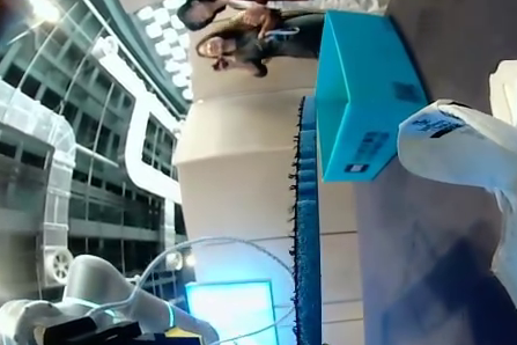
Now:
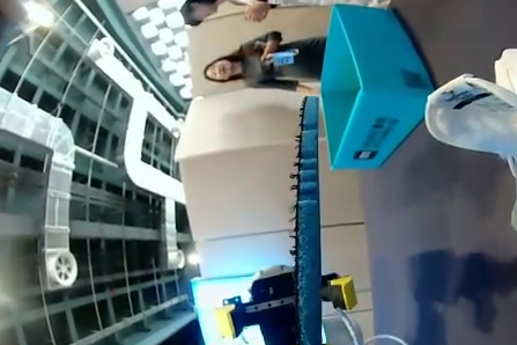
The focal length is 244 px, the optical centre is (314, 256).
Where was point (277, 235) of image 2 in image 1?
[271, 242]
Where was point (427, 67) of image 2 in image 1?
[421, 79]
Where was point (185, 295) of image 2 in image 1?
[182, 297]
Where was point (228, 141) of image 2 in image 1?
[227, 146]
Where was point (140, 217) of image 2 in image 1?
[139, 217]
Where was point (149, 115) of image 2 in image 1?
[151, 115]
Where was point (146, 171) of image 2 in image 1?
[146, 172]
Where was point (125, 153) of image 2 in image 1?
[126, 153]
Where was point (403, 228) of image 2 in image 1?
[393, 244]
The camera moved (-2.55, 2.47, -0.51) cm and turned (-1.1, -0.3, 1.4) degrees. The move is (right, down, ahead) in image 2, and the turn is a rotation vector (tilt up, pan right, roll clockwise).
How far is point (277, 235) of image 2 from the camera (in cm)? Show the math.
Same point in image 1: (271, 242)
Lens distortion: small
Without the rotation = (271, 242) rotated by (1.1, 0.3, -1.4) degrees = (272, 238)
Shift in x = 272 − 277 = -5 px, too small to triangulate
Estimated depth ≈ 190.2 cm
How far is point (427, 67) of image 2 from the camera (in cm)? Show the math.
Same point in image 1: (421, 79)
Lens distortion: too large to triangulate
Estimated depth ≈ 30.9 cm
